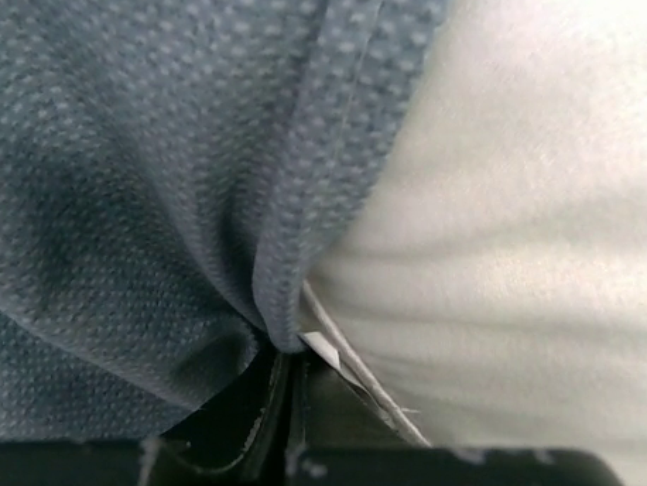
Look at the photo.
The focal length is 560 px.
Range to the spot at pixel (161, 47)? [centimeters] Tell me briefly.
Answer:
About 9.7 cm from the camera.
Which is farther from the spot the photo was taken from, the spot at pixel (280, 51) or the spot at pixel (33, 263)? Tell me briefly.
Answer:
The spot at pixel (33, 263), I'd say.
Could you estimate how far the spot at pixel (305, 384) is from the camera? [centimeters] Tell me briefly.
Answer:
About 10.0 cm from the camera.
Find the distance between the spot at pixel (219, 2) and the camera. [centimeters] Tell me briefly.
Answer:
Depth: 9.1 cm.
